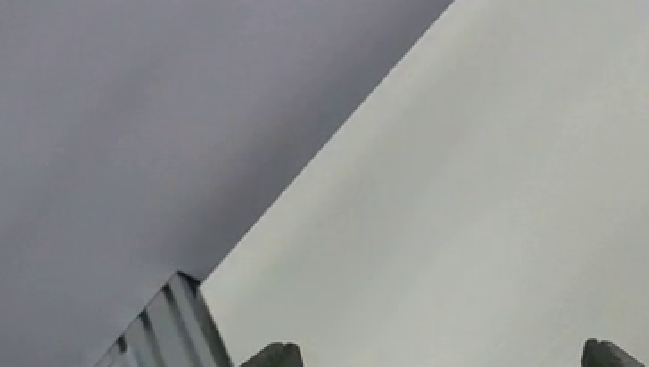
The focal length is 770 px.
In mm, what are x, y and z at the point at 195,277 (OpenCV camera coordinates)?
(-104, 79, 658)

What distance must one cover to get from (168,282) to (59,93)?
17.5 cm

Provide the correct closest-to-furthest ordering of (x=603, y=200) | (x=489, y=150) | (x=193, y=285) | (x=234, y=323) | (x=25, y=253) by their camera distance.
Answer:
(x=603, y=200) < (x=489, y=150) < (x=234, y=323) < (x=25, y=253) < (x=193, y=285)

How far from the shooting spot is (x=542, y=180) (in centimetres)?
42.8

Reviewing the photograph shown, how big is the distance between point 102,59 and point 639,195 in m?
0.36

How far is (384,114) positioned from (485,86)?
3.43 inches

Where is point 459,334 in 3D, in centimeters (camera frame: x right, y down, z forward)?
(7.4, 8.2, 41.3)

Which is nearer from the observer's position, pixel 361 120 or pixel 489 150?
pixel 489 150

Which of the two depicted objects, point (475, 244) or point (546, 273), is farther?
point (475, 244)

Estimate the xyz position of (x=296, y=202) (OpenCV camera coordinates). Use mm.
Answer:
(-18, 15, 582)

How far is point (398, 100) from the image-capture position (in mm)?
559

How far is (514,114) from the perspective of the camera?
470 millimetres

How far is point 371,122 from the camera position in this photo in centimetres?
56.6

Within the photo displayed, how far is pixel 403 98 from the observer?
55.6 centimetres

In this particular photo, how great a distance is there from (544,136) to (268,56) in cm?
23.3

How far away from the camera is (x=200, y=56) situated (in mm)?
574

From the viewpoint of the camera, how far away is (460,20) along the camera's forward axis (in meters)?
0.56

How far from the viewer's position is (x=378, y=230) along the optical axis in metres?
0.50

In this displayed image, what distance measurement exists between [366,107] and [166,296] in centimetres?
22.4

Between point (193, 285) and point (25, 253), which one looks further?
point (193, 285)

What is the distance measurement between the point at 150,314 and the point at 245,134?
0.17 meters

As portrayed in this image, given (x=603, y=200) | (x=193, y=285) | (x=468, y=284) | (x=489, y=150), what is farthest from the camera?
(x=193, y=285)

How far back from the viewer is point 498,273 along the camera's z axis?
41.6 centimetres
